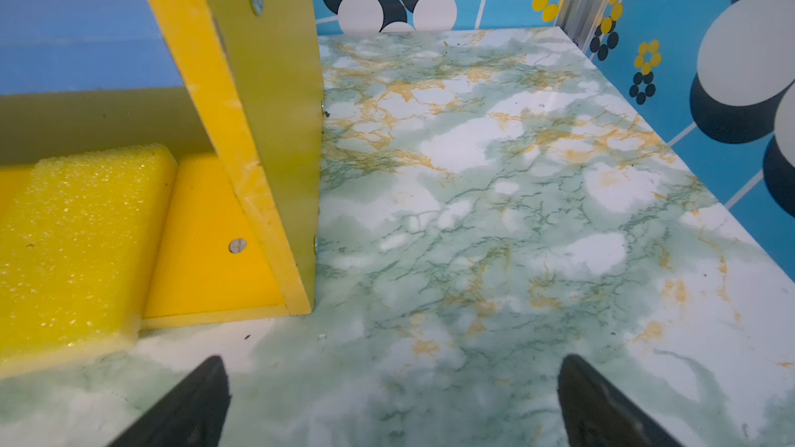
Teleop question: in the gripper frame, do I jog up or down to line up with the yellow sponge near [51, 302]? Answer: down
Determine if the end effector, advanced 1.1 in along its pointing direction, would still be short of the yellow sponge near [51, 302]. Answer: yep
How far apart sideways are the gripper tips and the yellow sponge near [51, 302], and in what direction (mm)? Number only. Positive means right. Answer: -148
